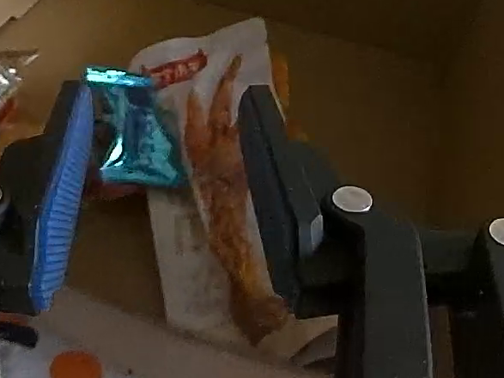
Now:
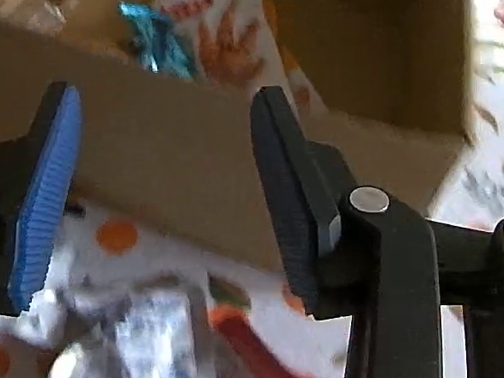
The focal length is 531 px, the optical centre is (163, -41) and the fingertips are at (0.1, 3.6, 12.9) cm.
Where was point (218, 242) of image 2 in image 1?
out of view
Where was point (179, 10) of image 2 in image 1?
[164, 72]
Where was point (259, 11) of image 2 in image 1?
[266, 76]
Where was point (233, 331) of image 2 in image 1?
out of view
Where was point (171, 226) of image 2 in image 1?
[145, 365]
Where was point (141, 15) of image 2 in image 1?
[112, 82]
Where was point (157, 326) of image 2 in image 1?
out of view
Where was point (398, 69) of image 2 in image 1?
[437, 137]
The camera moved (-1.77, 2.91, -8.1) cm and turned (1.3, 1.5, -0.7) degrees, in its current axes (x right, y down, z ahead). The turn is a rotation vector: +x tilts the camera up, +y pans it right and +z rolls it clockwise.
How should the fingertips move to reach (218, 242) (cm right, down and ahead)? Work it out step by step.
Match in image 1: out of view, so can't triangulate
Estimated depth ≈ 21.8 cm
Right of the camera ≈ 2.5 cm
Down from the camera ≈ 13.0 cm
From the fingertips = (right, down, depth) - fingertips = (2.5, 13.0, 21.8) - (0.1, 3.6, 12.9) = (2.4, 9.4, 8.9) cm
Would the fingertips close on that exact spot? no
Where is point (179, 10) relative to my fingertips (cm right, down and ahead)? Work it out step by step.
Match in image 1: (164, 72)
Lens distortion: small
Corrected for the turn = (164, 72) rotated by (-1.3, -1.5, 0.7) degrees = (149, 85)
Parallax in y = 85 - 10 = 75 px
Pixels from centre = 85 - (-41) = 126 px
Depth = (focal length · move down - pixels from centre · move ahead) / parallax = (531 · 2.91 - 126 · (-8.1)) / 75 = (1545.21 - (-1020.6)) / 75 = 2565.81 / 75 = 34.2 cm
Right of the camera = (x - centre x) · depth / focal length = (179 - 163) · 34.2 / 531 = 1.0 cm
Down from the camera = (y - centre y) · depth / focal length = (10 - (-41)) · 34.2 / 531 = 3.3 cm
From the fingertips = (right, down, depth) - fingertips = (1.0, 3.3, 34.2) - (0.1, 3.6, 12.9) = (0.9, -0.3, 21.3) cm
Would the fingertips close on that exact spot? no
